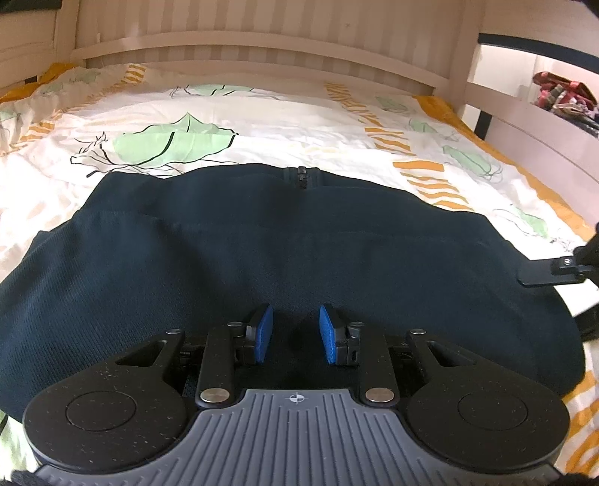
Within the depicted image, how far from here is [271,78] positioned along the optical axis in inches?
34.38

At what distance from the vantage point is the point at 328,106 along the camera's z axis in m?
0.71

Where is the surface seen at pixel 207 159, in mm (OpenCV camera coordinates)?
(-119, -123, 349)

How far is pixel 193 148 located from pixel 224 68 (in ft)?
2.69

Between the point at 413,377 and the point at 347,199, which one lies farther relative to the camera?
the point at 347,199

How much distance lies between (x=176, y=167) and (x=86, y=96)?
2.323 ft

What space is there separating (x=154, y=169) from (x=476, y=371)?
368mm

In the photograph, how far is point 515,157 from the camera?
0.69m

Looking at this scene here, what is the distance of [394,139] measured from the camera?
1.742ft

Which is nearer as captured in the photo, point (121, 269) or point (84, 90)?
point (121, 269)

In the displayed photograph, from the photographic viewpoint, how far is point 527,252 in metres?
0.27

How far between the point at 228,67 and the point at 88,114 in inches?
25.96

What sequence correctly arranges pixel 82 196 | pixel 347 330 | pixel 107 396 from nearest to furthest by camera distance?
pixel 107 396 → pixel 347 330 → pixel 82 196

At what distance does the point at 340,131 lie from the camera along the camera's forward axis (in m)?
0.53

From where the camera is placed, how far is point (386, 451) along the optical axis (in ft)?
0.14

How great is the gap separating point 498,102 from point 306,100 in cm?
74.1

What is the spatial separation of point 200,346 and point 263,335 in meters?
0.03

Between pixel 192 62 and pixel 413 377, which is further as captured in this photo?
pixel 192 62

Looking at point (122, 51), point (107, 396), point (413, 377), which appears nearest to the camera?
point (107, 396)

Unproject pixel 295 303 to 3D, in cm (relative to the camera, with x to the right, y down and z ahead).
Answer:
(0.0, 2.8, 14.6)

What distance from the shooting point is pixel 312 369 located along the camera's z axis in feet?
0.40

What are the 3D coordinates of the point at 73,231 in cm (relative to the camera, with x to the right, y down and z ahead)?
(-16.8, -1.5, 16.1)

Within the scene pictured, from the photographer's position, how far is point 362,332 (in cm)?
9.4
